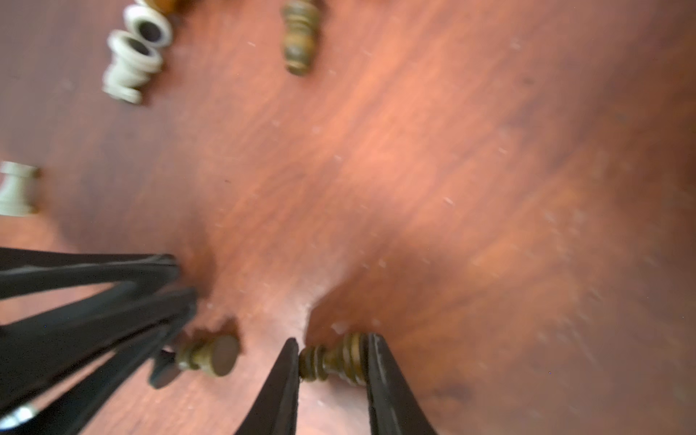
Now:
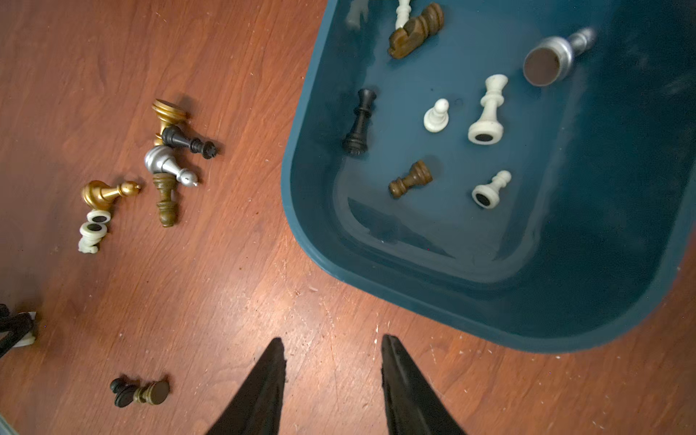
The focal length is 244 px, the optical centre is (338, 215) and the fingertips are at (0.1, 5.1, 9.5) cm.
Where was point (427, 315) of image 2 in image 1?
out of view
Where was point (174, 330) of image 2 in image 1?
[269, 284]
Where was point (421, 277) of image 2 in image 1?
out of view
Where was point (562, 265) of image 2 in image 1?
out of view
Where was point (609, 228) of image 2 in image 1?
out of view
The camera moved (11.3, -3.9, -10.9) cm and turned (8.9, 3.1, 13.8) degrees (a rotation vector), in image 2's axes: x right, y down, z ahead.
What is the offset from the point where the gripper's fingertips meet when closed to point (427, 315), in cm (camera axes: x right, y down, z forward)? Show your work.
Match in image 1: out of view, so can't triangulate
Estimated depth ≈ 10.9 cm
Right of the camera ≈ 4.0 cm
Down from the camera ≈ 4.2 cm
Offset = (right, down, depth) − fingertips = (4.0, 4.2, 10.9) − (0.1, 5.1, 9.5) = (3.9, -0.9, 1.4) cm
Would the fingertips close on that exact spot? no
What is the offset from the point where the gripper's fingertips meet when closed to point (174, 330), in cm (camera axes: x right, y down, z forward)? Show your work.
Match in image 1: (269, 284)
Lens distortion: small
With the camera's turn undone = (269, 284) rotated by (-8.9, -3.1, -13.8) degrees = (274, 346)
Disparity in x = 274 − 174 = 100 px
Pixels from centre = 274 − 338 = -64 px
Depth = (focal length × move right − pixels from centre × move ahead) ÷ disparity = (244 × 11.3 − (-64) × (-10.9)) ÷ 100 = (2757.2 − 697.6) ÷ 100 = 2059.6 ÷ 100 = 20.6 cm
Right of the camera ≈ -13.8 cm
Down from the camera ≈ 9.1 cm
Offset = (right, down, depth) − fingertips = (-13.8, 9.1, 20.6) − (0.1, 5.1, 9.5) = (-13.9, 4.0, 11.1) cm
Would the fingertips close on that exact spot? no
